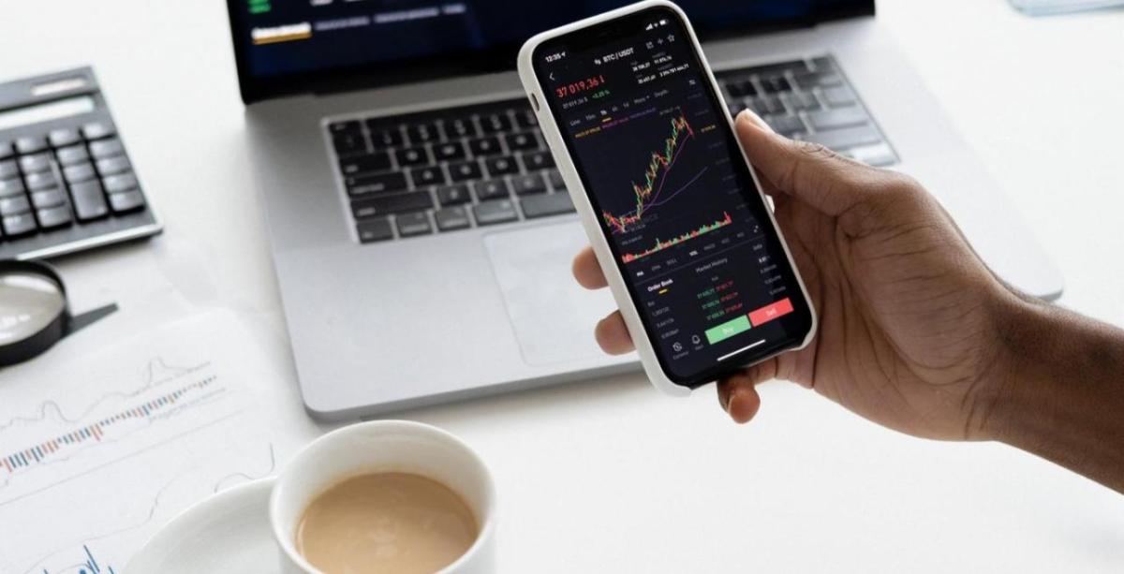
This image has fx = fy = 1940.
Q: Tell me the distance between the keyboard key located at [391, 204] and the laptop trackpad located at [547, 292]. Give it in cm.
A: 9.4 cm
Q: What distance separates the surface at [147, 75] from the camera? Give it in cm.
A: 104.9 cm
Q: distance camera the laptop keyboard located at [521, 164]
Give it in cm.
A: 96.7 cm
